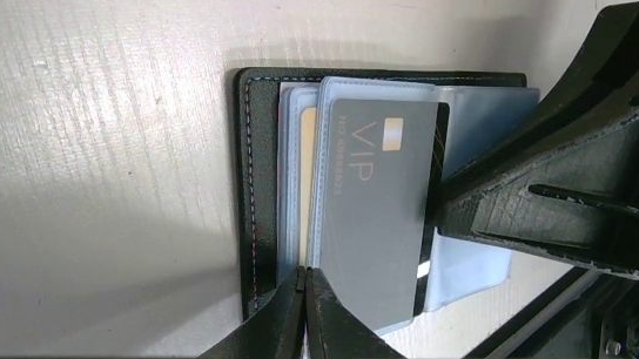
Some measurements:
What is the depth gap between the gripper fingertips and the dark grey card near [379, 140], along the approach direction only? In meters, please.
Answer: around 0.037 meters
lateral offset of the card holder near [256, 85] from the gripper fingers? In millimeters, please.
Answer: left: 13 millimeters
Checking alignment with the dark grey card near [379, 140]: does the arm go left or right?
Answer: right
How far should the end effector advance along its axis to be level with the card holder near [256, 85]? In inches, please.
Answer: around 1.2 inches
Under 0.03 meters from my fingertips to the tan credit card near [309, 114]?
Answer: no
